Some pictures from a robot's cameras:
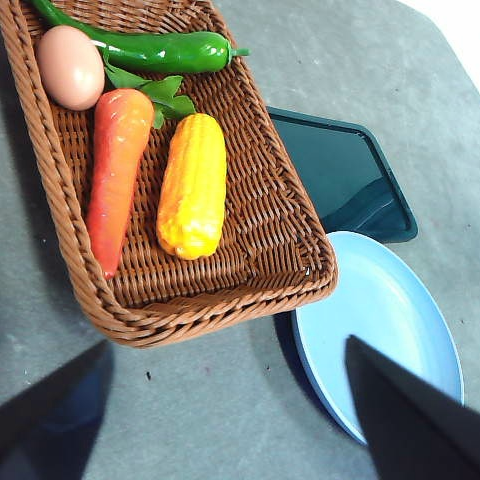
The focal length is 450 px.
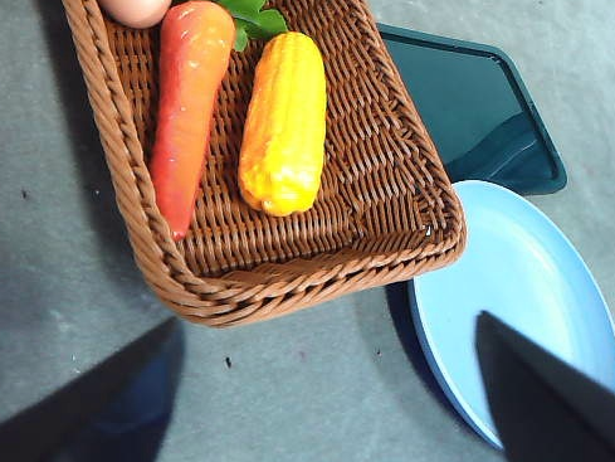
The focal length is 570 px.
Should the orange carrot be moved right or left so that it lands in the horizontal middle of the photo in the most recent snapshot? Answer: right
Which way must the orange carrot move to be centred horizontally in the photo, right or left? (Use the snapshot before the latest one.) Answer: right
